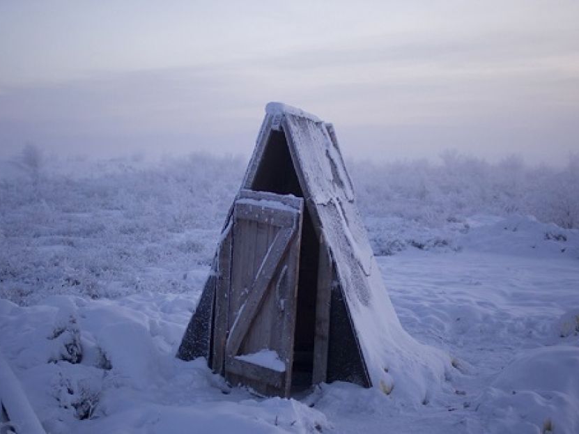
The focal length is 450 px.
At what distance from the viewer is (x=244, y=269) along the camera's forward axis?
16.8 feet

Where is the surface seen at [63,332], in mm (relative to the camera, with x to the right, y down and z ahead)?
(-2643, 1350, 5283)

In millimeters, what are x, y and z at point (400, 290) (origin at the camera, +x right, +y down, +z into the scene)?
(2266, 1496, 9320)

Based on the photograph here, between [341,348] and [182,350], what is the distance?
1.96 metres

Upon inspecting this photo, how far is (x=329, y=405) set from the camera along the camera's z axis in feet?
15.4

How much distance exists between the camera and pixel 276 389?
192 inches

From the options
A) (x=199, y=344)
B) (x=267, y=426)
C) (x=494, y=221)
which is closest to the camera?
(x=267, y=426)

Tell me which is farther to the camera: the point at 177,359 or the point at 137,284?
the point at 137,284

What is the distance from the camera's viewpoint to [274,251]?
4788mm

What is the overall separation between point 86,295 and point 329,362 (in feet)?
17.3

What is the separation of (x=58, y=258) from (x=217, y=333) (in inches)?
270

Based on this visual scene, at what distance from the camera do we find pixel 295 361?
6.04 meters

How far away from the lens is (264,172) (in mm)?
5583

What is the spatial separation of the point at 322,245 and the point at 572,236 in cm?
1195

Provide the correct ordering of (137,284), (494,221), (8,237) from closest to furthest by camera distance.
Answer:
(137,284), (8,237), (494,221)

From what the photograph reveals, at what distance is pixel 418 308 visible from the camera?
815 centimetres

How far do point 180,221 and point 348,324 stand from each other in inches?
476

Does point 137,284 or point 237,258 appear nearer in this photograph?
point 237,258

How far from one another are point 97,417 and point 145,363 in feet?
3.06

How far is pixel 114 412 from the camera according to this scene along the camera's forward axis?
4.29 meters

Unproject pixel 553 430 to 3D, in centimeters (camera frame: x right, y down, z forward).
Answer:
(231, 187, 401)

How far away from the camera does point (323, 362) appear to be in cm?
506
